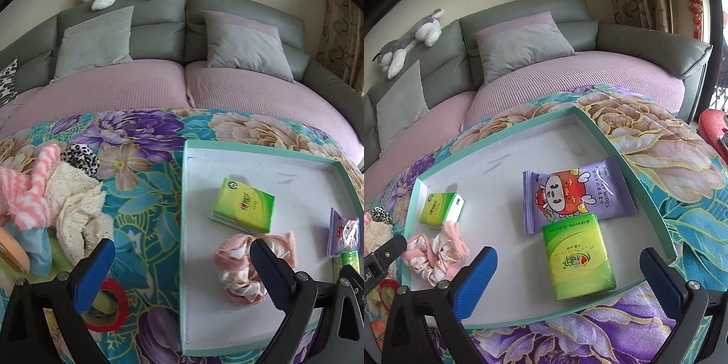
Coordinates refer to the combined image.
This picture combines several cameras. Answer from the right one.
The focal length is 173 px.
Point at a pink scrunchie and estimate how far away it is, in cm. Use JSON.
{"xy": [435, 252], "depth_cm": 13.7}
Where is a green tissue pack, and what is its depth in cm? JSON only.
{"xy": [441, 208], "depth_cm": 17.2}
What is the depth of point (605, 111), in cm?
25.5
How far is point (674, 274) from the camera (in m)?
0.071
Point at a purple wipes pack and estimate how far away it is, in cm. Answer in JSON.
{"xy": [578, 199], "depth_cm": 15.3}
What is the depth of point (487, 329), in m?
0.119
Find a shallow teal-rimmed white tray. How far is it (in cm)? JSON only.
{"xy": [640, 187], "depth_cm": 14.5}
